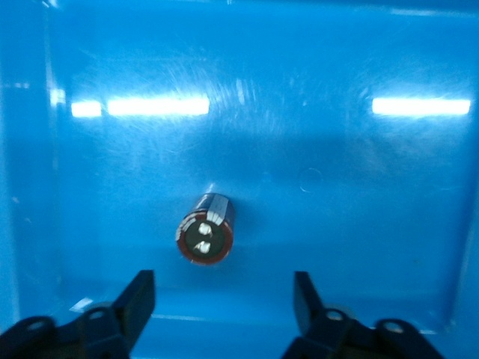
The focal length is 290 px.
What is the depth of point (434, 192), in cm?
19.5
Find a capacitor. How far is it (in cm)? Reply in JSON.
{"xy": [205, 229], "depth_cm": 15.4}
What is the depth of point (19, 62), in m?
0.167
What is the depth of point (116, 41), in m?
0.180
